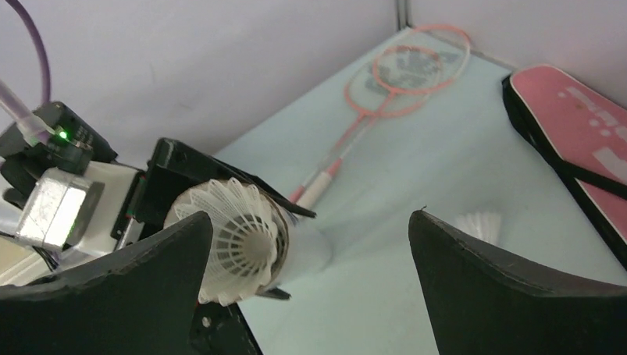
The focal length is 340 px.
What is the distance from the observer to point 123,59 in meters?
0.607

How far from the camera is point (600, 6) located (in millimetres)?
526

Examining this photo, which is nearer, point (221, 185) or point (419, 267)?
point (419, 267)

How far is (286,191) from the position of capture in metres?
0.662

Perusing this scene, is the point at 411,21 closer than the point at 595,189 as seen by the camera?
No

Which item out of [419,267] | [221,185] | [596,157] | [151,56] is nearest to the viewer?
[419,267]

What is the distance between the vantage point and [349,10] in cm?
80.8

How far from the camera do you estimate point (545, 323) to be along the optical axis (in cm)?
6.3

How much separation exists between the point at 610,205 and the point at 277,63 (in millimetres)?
670

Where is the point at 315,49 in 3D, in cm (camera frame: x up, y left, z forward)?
(31.4, -0.4, 82.1)

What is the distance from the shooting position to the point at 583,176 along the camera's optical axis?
51.1cm

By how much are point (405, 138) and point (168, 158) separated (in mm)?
524

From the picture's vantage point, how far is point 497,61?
726 mm

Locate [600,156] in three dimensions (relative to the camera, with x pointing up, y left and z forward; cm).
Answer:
(3.3, -44.6, 52.2)

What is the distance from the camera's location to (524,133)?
1.958 ft

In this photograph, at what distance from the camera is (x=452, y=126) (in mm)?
651

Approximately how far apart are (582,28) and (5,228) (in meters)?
0.925

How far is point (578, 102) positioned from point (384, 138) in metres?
0.335

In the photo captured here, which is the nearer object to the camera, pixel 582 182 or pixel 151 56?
pixel 582 182

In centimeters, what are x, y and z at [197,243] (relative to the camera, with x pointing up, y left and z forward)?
(-2.6, 4.6, 13.1)

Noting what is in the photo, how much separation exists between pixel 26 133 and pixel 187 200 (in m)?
0.100

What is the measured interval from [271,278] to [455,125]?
0.584 m

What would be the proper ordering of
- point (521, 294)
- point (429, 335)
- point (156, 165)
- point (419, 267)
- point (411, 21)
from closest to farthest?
1. point (521, 294)
2. point (419, 267)
3. point (156, 165)
4. point (429, 335)
5. point (411, 21)
